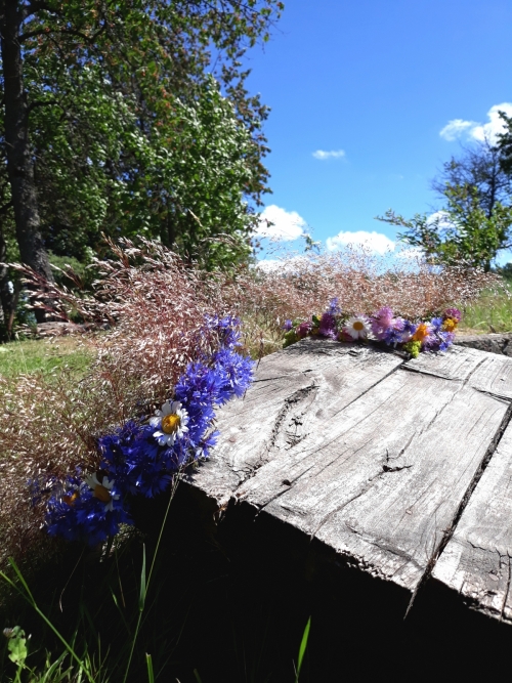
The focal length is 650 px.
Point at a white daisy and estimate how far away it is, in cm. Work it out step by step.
Position in the image: (170, 423)
Endpoints: (162, 444), (177, 400)
Size in the image = sqrt((177 - 162)**2 + (444 - 400)**2) = 46 px
Real size ~ 3.7 cm
Distance from the camera = focal length * real size / size in the image = 650 * 3.7 / 46 = 52.3 cm
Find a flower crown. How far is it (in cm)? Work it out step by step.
Position in the image: (147, 445)
Endpoints: (57, 536), (242, 355)
Size in the image = sqrt((242 - 57)**2 + (536 - 355)**2) = 259 px
Real size ~ 20.8 cm
Distance from the camera = focal length * real size / size in the image = 650 * 20.8 / 259 = 52.2 cm
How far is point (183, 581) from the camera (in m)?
0.563
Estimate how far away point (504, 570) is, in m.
0.398
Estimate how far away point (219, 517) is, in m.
0.474
